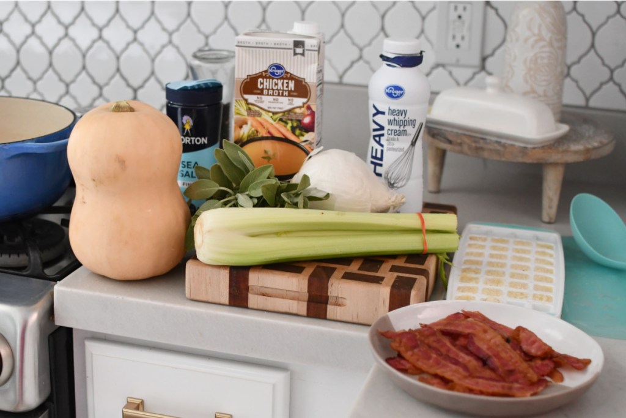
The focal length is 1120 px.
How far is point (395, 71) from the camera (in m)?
1.42
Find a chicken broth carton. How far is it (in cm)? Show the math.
Location: (279, 96)
Opposite edges: (277, 176), (282, 33)
Apparent size = sqrt((282 - 277)^2 + (176 - 33)^2) = 143 px
True size: about 18.8 cm
Distance from the camera = focal length * true size / apparent size = 1120 * 18.8 / 143 = 147.2 cm
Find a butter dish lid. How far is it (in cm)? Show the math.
Location: (496, 115)
Opposite edges: (433, 103), (568, 129)
Apparent size = sqrt((568 - 433)^2 + (129 - 103)^2) = 137 px
True size: about 20.2 cm
Distance from the camera = focal length * true size / apparent size = 1120 * 20.2 / 137 = 165.1 cm
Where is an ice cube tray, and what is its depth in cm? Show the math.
Location: (509, 267)
Opposite edges: (452, 261), (564, 275)
Apparent size = sqrt((564 - 452)^2 + (275 - 261)^2) = 113 px
True size: about 13.9 cm
Distance from the camera = focal length * true size / apparent size = 1120 * 13.9 / 113 = 137.8 cm
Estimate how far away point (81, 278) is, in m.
1.38
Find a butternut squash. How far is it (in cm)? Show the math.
Location: (126, 191)
Opposite edges: (121, 101), (132, 279)
Apparent size = sqrt((132 - 121)^2 + (279 - 101)^2) = 178 px
True size: about 21.2 cm
Distance from the camera = focal length * true size / apparent size = 1120 * 21.2 / 178 = 133.4 cm
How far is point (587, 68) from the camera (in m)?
1.79
